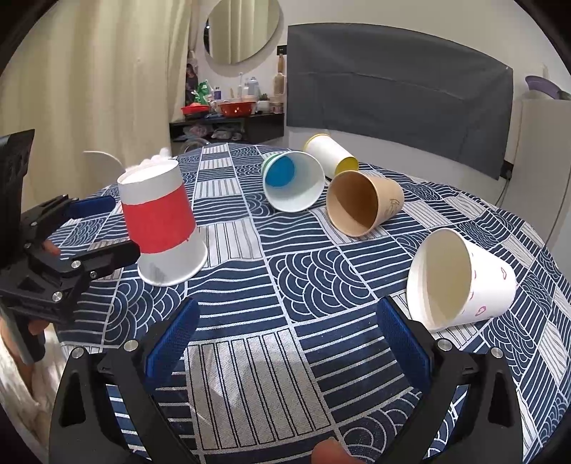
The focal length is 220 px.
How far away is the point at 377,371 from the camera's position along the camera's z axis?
111 millimetres

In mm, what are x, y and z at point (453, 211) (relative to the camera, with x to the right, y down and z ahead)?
(307, -49, 310)

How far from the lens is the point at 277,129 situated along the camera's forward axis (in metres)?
1.064

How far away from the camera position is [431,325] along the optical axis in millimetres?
133

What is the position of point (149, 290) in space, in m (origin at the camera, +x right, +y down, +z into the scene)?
(-0.116, 0.044, 0.159)

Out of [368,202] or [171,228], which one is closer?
[171,228]

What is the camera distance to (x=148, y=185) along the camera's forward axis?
12.7 centimetres

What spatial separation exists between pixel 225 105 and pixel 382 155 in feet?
2.528

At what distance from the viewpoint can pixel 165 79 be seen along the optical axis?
0.872 m

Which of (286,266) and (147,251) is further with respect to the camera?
(286,266)

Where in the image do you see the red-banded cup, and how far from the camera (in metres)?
[162,221], 0.143 metres

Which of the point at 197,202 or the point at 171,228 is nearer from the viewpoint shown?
the point at 171,228

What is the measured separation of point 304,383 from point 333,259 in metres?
0.119

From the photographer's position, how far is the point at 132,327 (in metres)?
0.126

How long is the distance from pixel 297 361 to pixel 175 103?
1.493 metres

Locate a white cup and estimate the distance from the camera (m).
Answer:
(460, 277), 0.109 m

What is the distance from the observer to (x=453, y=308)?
11.7 cm

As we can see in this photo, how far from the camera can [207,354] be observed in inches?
4.72

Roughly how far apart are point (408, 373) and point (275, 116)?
1.169m
